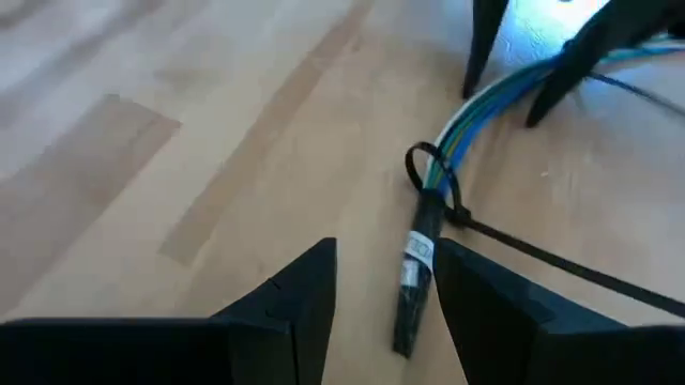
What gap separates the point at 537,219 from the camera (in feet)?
0.529

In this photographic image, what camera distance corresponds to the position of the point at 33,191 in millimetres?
150

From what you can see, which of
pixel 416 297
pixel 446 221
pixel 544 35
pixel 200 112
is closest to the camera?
pixel 416 297

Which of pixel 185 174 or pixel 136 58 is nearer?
pixel 185 174

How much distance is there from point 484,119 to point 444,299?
4.93 inches

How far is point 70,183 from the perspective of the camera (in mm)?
154

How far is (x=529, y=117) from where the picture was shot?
0.615ft

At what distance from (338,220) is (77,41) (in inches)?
7.26

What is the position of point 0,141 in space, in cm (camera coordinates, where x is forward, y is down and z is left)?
(16.1, -2.5, 16.1)

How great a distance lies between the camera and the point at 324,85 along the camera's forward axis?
0.193 m

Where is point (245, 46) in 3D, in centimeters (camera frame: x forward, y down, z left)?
(20.3, -8.8, 5.9)

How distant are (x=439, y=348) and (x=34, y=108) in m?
0.220

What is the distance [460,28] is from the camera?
0.742ft

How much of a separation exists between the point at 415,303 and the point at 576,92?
16.6cm

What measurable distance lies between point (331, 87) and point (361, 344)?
5.23 inches

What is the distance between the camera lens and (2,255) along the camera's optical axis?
0.136m

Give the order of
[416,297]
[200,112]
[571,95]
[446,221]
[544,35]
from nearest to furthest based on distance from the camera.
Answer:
1. [416,297]
2. [446,221]
3. [200,112]
4. [571,95]
5. [544,35]

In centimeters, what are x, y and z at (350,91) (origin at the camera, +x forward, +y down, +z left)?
(19.2, -5.8, -0.3)

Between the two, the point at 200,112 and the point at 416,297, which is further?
the point at 200,112

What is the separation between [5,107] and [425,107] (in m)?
0.213

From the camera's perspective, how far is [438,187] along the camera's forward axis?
0.161 meters

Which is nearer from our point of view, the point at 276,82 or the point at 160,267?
the point at 160,267

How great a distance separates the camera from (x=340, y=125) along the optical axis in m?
0.180
